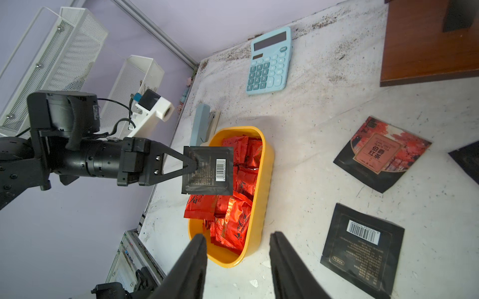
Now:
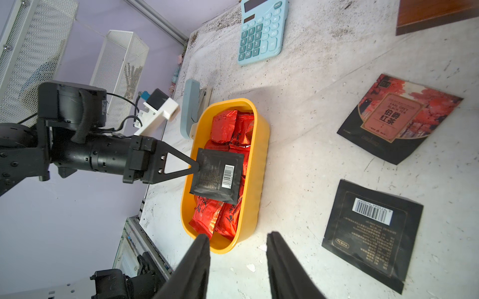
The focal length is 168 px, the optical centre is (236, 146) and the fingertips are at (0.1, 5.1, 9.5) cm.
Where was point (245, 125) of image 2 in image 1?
[253, 149]
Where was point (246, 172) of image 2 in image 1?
[254, 193]
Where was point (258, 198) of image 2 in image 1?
[262, 216]
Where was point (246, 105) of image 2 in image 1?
[254, 131]
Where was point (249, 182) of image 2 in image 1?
[256, 202]
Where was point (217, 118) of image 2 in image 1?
[228, 142]
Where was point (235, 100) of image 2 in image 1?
[244, 126]
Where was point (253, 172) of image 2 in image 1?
[260, 192]
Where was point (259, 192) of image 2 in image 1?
[263, 211]
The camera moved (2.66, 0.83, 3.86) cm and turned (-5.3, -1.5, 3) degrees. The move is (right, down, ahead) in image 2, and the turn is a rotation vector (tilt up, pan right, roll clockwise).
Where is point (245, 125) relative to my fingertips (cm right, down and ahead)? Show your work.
In image 1: (253, 149)
Lens distortion: small
Corrected for the turn = (253, 149) rotated by (5.3, 1.5, -3) degrees = (257, 132)
Disparity in x = 257 - 245 = 12 px
Pixels from centre = 257 - 236 = 21 px
Depth = (focal length * move right - pixels from centre * move ahead) / disparity = (168 * 2.66 - 21 * 3.86) / 12 = (446.88 - 81.06) / 12 = 365.82 / 12 = 30.5 cm
Right of the camera ≈ 1.7 cm
Down from the camera ≈ -3.5 cm
From the fingertips = (right, down, depth) - fingertips = (1.7, -3.5, 30.5) - (0.1, 5.1, 9.5) = (1.6, -8.6, 21.0) cm
Between the fingers? no
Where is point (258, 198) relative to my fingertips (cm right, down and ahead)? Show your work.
In image 1: (262, 216)
Lens distortion: small
Corrected for the turn = (262, 216) rotated by (5.3, 1.5, -3) degrees = (269, 197)
Disparity in x = 269 - 258 = 11 px
Pixels from centre = 269 - 236 = 33 px
Depth = (focal length * move right - pixels from centre * move ahead) / disparity = (168 * 2.66 - 33 * 3.86) / 11 = (446.88 - 127.38) / 11 = 319.5 / 11 = 29.0 cm
Right of the camera ≈ 3.7 cm
Down from the camera ≈ 8.4 cm
From the fingertips = (right, down, depth) - fingertips = (3.7, 8.4, 29.0) - (0.1, 5.1, 9.5) = (3.6, 3.3, 19.5) cm
Between the fingers? no
